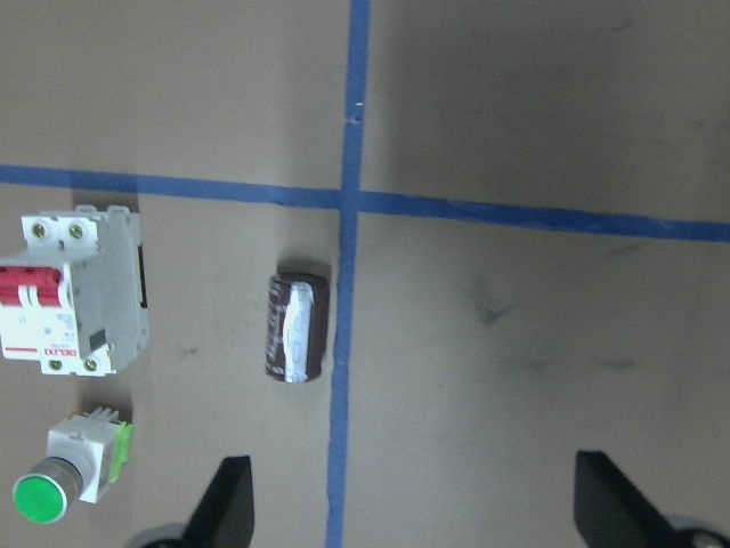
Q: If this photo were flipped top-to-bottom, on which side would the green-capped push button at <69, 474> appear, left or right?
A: left
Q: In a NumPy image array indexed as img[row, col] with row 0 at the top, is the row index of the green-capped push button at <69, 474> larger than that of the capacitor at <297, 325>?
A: yes
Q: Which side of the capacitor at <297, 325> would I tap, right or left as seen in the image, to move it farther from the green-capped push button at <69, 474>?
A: left
